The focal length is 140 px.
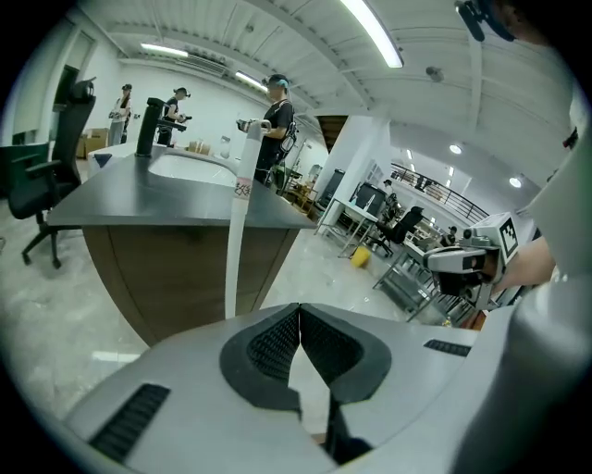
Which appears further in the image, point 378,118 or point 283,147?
point 378,118

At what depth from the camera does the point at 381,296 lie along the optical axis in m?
1.653

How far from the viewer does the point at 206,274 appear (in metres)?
0.283

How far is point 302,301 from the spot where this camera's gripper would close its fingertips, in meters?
1.097

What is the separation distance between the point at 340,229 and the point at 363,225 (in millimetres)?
443

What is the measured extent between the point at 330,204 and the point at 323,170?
3.791 ft

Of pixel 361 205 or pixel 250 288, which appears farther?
pixel 361 205

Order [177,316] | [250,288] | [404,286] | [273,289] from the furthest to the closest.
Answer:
1. [404,286]
2. [273,289]
3. [250,288]
4. [177,316]

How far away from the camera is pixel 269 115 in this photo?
3.786 ft

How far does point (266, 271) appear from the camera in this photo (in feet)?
1.441

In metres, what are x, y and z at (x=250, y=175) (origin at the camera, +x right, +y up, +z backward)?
(-0.063, 0.080, -0.175)

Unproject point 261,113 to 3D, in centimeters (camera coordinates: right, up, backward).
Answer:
(-114.1, 391.8, -359.1)

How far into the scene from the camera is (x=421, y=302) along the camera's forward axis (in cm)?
146.3

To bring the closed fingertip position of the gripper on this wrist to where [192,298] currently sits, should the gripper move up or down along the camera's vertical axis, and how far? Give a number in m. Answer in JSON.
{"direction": "down", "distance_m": 0.109}

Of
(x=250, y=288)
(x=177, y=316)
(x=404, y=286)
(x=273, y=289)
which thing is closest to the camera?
(x=177, y=316)

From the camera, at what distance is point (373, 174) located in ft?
12.257

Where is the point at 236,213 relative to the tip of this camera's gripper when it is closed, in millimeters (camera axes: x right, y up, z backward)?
(-93, 84, -76)

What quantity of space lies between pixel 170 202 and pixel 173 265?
12.9 centimetres

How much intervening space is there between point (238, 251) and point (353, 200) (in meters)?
2.538

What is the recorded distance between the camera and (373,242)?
256.2cm

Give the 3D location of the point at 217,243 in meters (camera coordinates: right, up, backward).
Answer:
(-0.159, -0.018, -0.260)

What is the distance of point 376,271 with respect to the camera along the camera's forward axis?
206.6 centimetres

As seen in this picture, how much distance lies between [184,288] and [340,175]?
3231 mm

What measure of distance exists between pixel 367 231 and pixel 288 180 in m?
1.987

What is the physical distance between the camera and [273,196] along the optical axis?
0.430 m

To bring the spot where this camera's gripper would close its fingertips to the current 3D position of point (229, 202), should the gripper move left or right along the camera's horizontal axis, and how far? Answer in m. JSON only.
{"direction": "left", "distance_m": 0.136}
